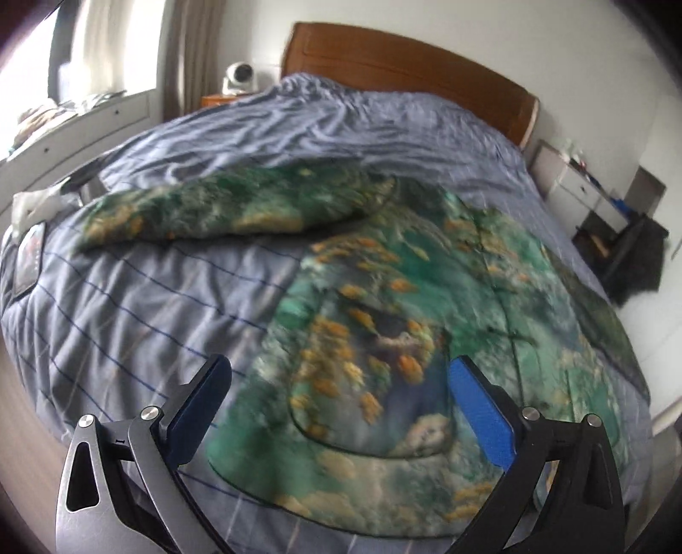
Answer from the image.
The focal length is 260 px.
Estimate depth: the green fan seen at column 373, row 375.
not in this picture

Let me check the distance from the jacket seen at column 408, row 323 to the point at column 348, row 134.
~73.7 cm

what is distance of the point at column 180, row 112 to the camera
~148.5 cm

